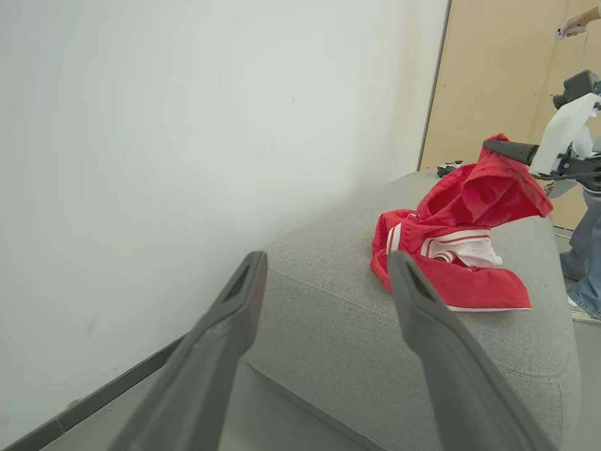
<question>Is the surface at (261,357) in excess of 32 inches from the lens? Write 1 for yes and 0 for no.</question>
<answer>0</answer>
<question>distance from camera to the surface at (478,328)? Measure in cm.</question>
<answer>40.0 centimetres.</answer>
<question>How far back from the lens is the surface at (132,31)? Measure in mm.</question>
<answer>578 millimetres.</answer>
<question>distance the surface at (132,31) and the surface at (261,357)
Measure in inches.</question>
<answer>26.0 inches.</answer>
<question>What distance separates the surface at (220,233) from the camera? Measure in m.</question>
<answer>0.865 metres.</answer>
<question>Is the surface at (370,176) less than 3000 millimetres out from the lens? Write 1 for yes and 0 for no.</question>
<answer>1</answer>
